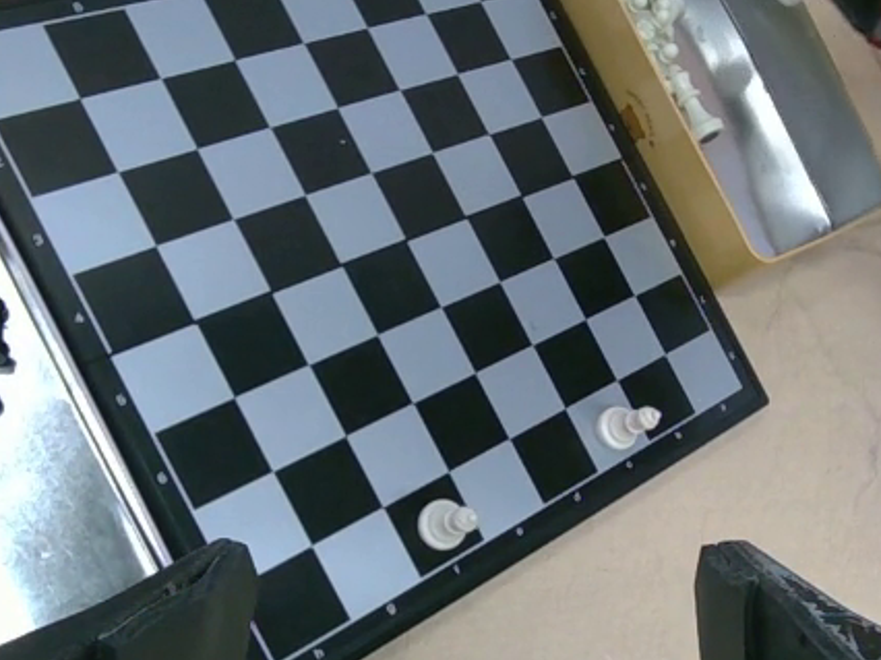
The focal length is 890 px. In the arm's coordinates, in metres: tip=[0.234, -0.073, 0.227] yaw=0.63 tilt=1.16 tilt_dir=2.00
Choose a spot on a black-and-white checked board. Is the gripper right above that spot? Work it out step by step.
Black-and-white checked board: pixel (325, 255)
Going straight down, the gripper lands at: (270, 619)
Gap right in the image: about 0.007 m
Gap up in the image: about 0.144 m
Image right, in the arm's axes = (cos(yaw), sin(yaw)) = (cos(0.63), sin(0.63)) = (0.808, 0.589)
Image up, in the arm's axes = (-sin(yaw), cos(yaw)) = (-0.589, 0.808)
Move = gap right * image right + gap up * image up = 0.007 * (0.808, 0.589) + 0.144 * (-0.589, 0.808) = (-0.079, 0.120) m
Target = tip + move = (0.234, -0.073) + (-0.079, 0.120) = (0.155, 0.047) m
Distance to move = sqrt((-0.079)^2 + 0.120^2) = 0.144 m
Lined up (within 0.02 m)? 0.144 >= 0.02, so no
